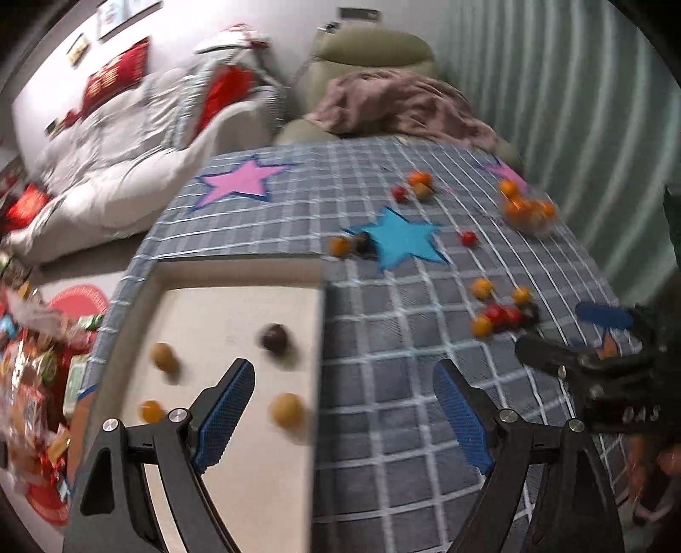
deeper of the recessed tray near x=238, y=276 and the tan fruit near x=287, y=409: The recessed tray
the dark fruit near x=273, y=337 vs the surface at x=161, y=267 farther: The surface at x=161, y=267
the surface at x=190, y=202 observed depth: 400 mm
